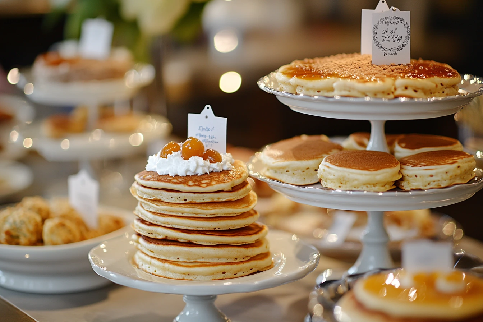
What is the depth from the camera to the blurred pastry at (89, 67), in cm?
158.7
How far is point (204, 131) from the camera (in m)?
1.137
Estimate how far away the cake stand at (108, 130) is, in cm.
156.6
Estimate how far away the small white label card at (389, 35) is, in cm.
110.5
